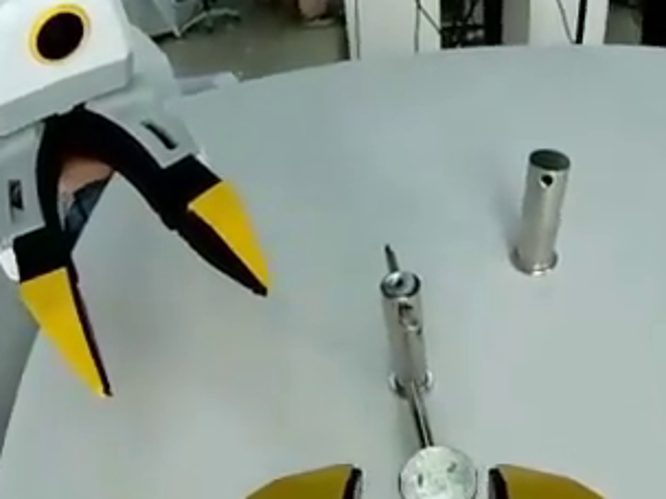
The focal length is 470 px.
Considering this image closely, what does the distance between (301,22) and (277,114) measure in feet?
11.747

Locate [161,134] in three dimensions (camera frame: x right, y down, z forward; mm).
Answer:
(-80, -52, 198)

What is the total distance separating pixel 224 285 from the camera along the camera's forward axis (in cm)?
26.0

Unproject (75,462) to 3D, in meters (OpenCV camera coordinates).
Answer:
(-0.132, 0.102, 0.187)

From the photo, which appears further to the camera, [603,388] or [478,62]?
[478,62]

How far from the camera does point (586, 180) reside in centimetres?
27.5

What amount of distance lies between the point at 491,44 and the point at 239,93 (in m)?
0.519

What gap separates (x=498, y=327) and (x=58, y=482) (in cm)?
23.2

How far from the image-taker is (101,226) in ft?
1.103

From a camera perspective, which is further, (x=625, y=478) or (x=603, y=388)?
(x=603, y=388)

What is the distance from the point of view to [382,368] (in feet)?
0.658

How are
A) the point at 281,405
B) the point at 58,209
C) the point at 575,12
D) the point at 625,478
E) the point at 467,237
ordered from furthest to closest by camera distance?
1. the point at 575,12
2. the point at 467,237
3. the point at 281,405
4. the point at 58,209
5. the point at 625,478

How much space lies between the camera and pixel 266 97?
1.494ft

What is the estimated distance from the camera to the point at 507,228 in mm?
253

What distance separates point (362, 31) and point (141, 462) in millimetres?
1957

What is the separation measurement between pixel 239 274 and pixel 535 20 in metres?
2.046

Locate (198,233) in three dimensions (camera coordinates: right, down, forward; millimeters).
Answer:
(-54, -7, 180)

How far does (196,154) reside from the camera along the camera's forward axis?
0.648 feet

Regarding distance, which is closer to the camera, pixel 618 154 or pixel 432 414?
pixel 432 414

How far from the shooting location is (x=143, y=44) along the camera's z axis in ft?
3.042

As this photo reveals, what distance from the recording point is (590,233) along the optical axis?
238 millimetres

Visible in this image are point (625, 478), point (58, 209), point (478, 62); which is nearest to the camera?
point (625, 478)

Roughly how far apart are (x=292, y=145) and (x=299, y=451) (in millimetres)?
251
